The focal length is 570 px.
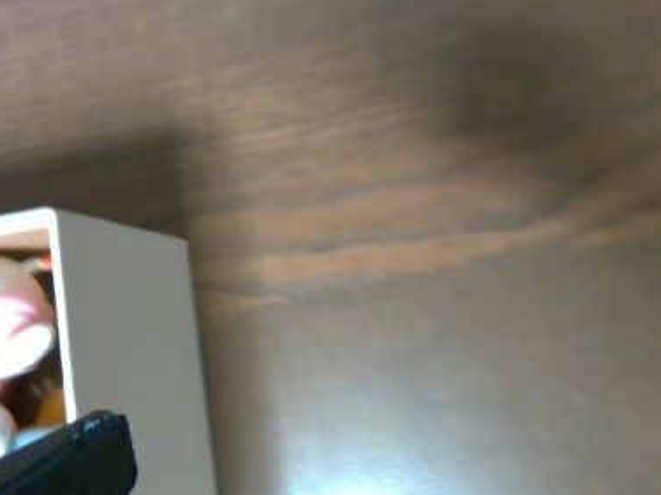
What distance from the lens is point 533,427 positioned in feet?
0.845

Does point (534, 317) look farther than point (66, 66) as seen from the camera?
No

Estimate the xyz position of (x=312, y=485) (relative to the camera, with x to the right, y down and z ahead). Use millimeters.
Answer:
(-8, 115, 278)

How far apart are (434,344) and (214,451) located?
0.122m

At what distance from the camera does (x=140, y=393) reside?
235mm

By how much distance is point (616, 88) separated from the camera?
0.871ft

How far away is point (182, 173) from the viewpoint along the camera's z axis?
1.024ft

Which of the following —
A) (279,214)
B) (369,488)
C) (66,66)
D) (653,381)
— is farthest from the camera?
(66,66)

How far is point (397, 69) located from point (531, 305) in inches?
5.38

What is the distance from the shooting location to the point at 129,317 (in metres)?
0.239

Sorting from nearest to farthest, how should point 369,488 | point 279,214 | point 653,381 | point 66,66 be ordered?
1. point 653,381
2. point 369,488
3. point 279,214
4. point 66,66

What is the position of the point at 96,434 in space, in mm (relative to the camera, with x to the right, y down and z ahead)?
(-36, 29, 93)

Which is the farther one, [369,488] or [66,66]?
[66,66]

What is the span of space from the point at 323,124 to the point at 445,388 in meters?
0.146

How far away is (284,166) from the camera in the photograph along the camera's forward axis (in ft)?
0.983

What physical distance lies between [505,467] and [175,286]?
0.585 feet

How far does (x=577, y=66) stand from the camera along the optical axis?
271 mm

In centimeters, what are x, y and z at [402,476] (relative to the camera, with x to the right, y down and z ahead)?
(3.5, 10.9, 26.9)

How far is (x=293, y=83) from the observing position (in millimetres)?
304

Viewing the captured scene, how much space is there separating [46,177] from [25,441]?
149 millimetres

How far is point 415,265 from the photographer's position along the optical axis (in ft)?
0.915

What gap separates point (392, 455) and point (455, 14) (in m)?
0.222

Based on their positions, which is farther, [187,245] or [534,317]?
[187,245]
